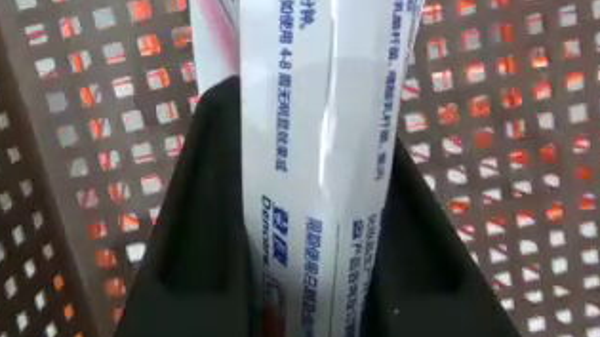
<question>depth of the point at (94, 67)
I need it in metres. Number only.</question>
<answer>0.19</answer>
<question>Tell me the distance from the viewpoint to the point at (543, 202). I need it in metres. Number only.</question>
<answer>0.23</answer>
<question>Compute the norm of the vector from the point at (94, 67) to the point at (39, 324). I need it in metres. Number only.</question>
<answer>0.08</answer>
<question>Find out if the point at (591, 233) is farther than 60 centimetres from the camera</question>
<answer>No</answer>
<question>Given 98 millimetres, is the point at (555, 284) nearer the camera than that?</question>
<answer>No</answer>
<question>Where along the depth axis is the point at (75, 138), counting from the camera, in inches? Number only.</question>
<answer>8</answer>
